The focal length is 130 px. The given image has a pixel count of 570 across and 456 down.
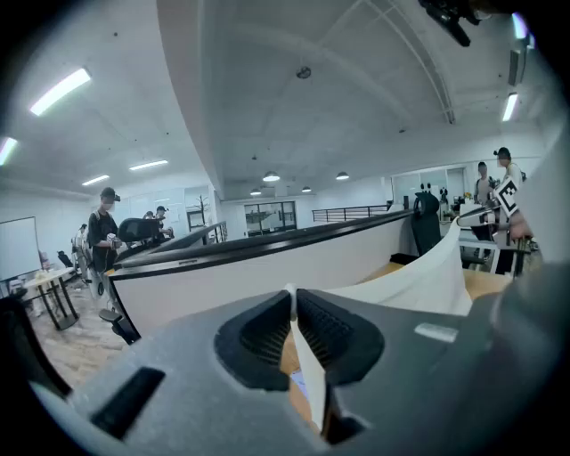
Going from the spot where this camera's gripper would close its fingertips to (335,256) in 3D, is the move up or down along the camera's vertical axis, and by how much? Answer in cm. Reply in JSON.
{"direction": "down", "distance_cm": 5.6}

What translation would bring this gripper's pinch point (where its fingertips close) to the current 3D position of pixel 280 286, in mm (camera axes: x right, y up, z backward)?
(-36, -124, -259)

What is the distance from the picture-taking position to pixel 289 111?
266.4 centimetres

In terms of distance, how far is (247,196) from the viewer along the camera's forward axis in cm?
629.9

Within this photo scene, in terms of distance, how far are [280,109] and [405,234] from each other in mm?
3466

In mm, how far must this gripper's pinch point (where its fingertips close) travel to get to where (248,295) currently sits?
284

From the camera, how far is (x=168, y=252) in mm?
327

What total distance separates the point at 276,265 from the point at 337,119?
13.846 feet

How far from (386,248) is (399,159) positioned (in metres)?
5.252

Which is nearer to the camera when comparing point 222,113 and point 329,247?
point 329,247

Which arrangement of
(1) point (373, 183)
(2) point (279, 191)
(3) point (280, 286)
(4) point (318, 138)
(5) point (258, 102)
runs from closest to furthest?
(3) point (280, 286) → (5) point (258, 102) → (4) point (318, 138) → (1) point (373, 183) → (2) point (279, 191)

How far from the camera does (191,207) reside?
3979 mm

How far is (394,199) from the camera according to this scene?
5.031 m

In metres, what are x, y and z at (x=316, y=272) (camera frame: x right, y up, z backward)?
(0.089, -0.158, -0.425)

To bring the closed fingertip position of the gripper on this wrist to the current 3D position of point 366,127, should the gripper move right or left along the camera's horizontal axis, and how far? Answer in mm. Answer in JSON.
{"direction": "right", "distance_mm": 2363}

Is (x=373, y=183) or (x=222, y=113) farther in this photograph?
(x=373, y=183)

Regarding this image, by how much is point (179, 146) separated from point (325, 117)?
4290 millimetres

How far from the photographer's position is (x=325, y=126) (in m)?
3.361

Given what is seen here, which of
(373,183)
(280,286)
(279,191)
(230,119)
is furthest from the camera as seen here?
(279,191)

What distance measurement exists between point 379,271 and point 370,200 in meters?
5.754

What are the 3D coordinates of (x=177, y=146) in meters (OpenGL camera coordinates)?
(-3.357, 2.370, -2.988)

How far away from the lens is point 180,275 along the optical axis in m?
0.256

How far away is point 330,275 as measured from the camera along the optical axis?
0.455 metres

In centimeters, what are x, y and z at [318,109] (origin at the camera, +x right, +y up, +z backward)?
(69.9, 281.0, -263.7)

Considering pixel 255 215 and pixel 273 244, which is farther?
pixel 255 215

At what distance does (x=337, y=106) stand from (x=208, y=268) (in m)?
3.917

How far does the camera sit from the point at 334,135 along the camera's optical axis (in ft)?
12.589
